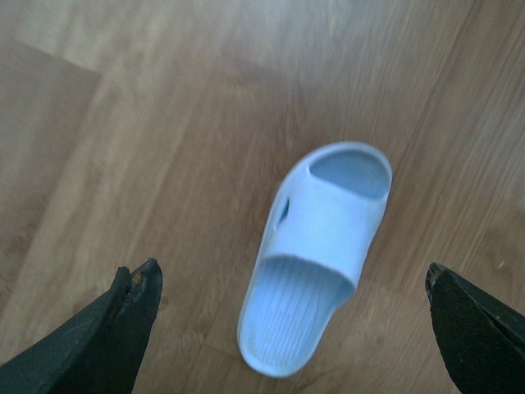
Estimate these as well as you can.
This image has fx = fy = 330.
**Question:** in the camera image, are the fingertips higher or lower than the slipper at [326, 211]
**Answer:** lower

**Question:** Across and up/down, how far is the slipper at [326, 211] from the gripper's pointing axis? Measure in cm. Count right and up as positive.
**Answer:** +5, -8

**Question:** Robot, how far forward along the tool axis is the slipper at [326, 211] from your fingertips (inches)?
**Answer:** 7

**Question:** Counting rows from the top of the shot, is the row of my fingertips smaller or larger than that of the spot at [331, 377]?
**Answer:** smaller

